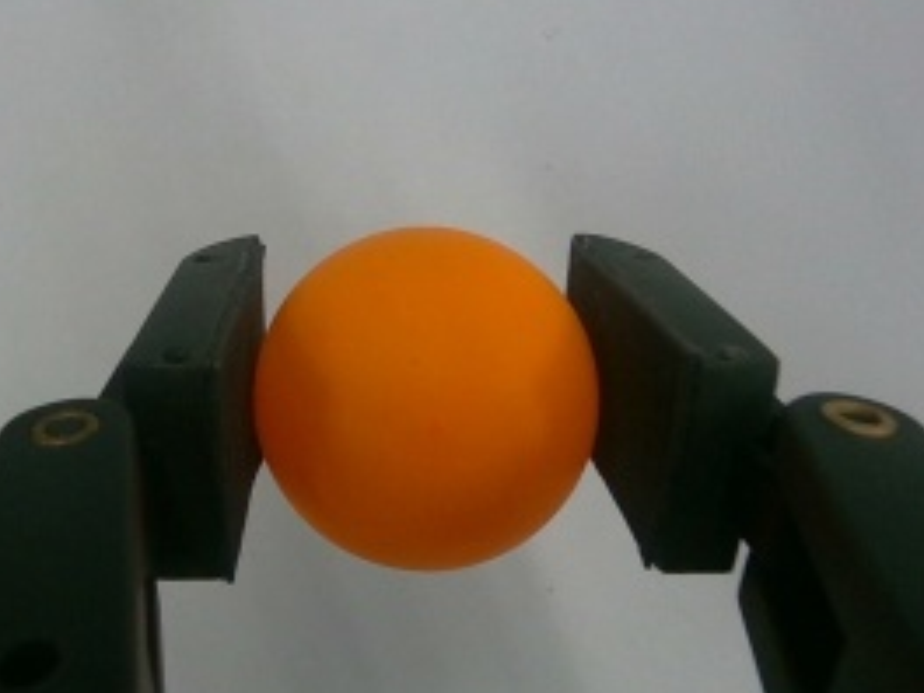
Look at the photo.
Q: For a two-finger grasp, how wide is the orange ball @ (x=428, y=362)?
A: 4.2 cm
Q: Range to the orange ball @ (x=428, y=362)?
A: 8.8 cm
